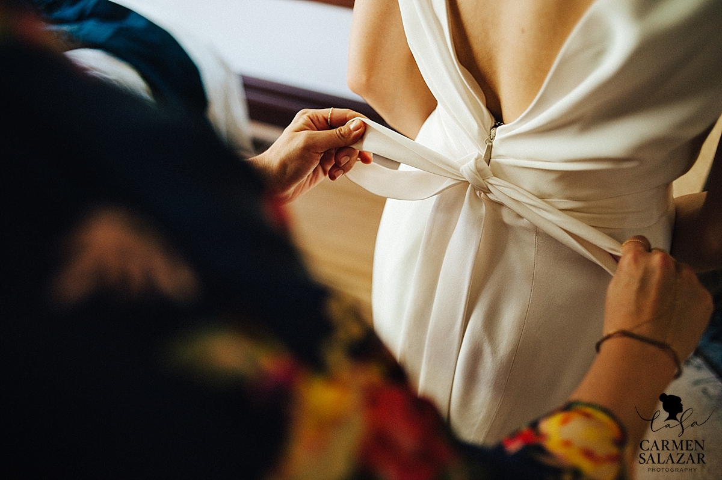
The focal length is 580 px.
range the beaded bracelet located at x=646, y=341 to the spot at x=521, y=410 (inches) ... 9.9
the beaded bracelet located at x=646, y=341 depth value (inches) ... 18.2
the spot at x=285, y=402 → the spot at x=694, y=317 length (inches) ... 15.2
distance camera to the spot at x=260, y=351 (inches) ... 11.3
